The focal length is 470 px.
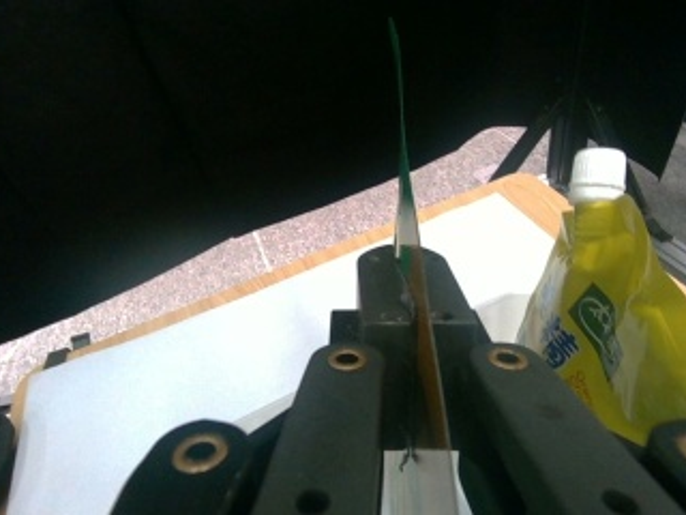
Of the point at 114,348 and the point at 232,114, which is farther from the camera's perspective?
the point at 232,114

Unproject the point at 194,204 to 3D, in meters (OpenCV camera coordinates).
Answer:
(-0.392, -0.138, 1.241)

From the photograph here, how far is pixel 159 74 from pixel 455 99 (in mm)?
784

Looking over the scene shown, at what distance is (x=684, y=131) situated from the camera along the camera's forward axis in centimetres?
156.7

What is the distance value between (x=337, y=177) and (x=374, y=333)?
4.215ft

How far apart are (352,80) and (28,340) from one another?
1.25 m

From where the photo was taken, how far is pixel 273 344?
0.42 meters

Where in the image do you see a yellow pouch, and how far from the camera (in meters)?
[622,322], 0.154 meters

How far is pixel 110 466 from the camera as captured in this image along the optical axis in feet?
1.19

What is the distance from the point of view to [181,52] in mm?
1014

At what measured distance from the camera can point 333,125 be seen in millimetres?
1235

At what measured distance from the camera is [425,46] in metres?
1.19

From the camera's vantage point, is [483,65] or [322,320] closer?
[322,320]

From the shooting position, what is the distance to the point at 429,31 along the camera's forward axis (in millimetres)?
1171

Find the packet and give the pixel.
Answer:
[404,194]

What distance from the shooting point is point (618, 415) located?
156 mm

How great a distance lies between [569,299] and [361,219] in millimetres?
1359

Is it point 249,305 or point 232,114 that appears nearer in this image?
point 249,305

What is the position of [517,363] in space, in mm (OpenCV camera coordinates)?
(27, 16, 70)
